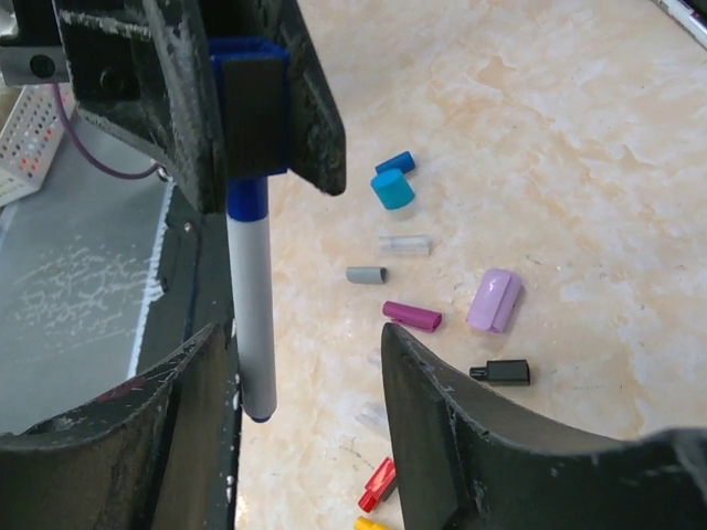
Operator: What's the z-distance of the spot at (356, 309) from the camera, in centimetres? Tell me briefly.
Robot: From the viewpoint of this photo, the spot at (356, 309) is 36.5 centimetres away.
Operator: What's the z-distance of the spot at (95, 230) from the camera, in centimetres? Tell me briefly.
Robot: From the viewpoint of this photo, the spot at (95, 230) is 57.7 centimetres away.
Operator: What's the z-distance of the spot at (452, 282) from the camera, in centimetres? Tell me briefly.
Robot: From the viewpoint of this photo, the spot at (452, 282) is 34.1 centimetres away.
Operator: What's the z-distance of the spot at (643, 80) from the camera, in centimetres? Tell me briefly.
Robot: From the viewpoint of this photo, the spot at (643, 80) is 35.4 centimetres away.
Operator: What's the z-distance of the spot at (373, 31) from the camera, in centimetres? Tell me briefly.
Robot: From the viewpoint of this photo, the spot at (373, 31) is 52.9 centimetres away.
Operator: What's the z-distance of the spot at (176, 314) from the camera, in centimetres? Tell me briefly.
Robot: From the viewpoint of this photo, the spot at (176, 314) is 43.9 centimetres away.
